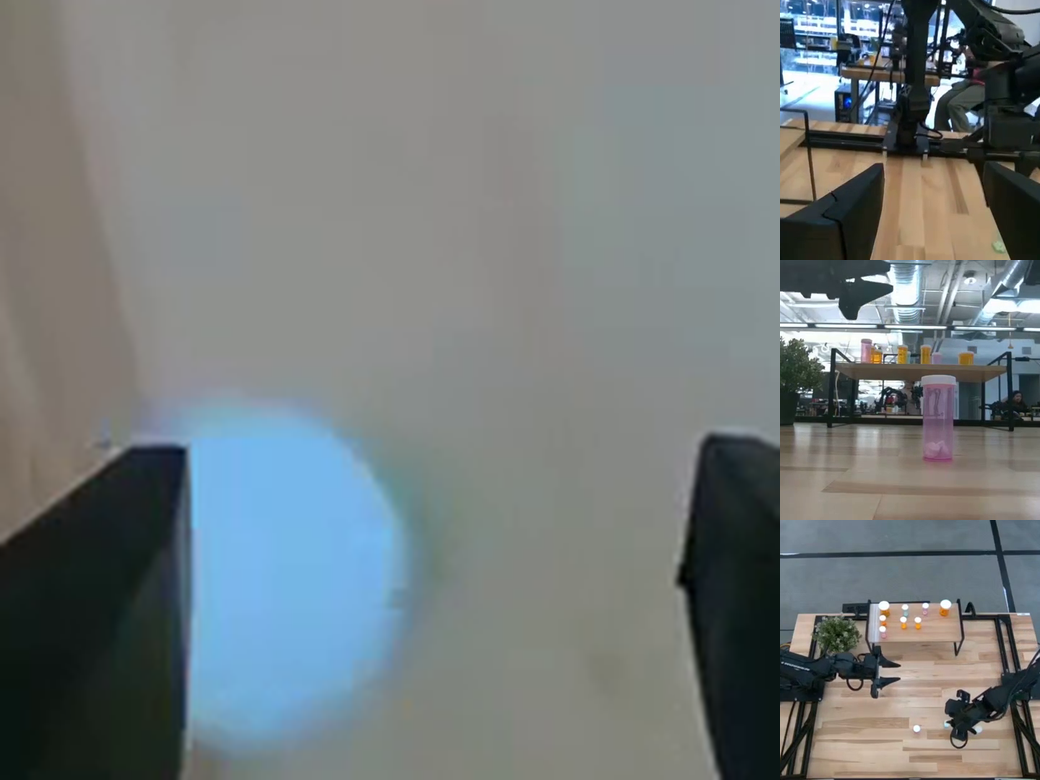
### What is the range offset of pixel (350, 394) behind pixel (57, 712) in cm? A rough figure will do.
12 centimeters

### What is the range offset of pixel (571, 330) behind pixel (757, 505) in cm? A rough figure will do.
9 centimeters

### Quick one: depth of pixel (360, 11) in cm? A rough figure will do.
19 centimeters

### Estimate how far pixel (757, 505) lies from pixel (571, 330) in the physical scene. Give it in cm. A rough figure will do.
9 centimeters

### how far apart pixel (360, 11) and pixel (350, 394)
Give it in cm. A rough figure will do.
5 centimeters

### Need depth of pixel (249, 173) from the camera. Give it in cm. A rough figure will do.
19 centimeters

